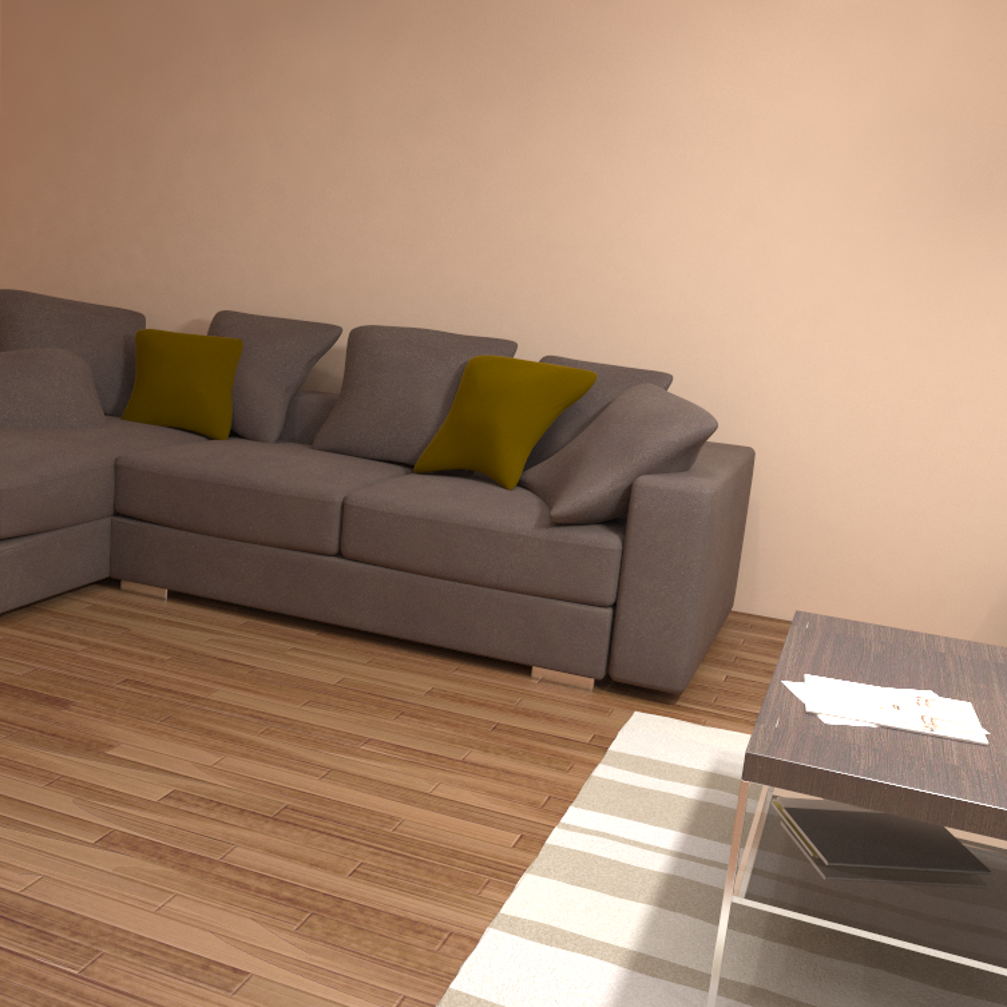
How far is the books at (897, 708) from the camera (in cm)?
244.5
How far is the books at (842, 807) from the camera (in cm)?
252.7
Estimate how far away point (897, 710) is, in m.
2.424
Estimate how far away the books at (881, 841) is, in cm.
245.9
